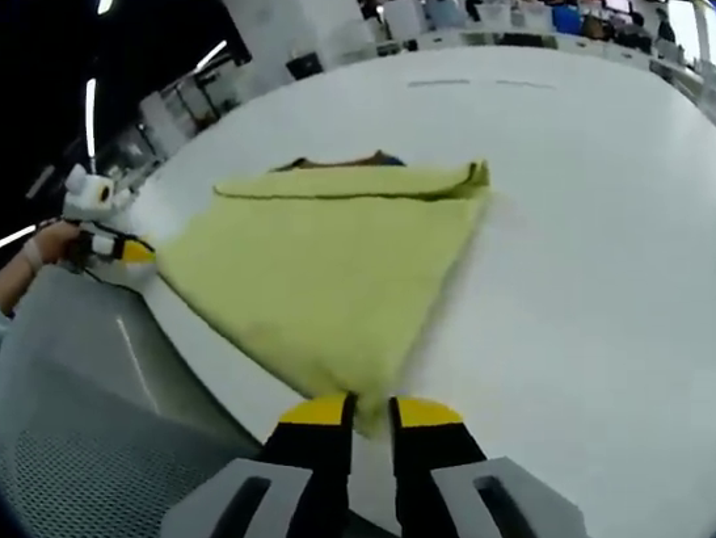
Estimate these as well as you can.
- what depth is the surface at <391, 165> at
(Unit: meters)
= 0.235
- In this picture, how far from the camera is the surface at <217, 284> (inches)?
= 8.5
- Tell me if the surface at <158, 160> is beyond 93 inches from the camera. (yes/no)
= Yes.
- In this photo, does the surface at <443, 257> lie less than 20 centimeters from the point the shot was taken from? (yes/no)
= Yes.
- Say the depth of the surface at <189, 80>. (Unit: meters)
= 4.146
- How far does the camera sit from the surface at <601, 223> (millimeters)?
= 129
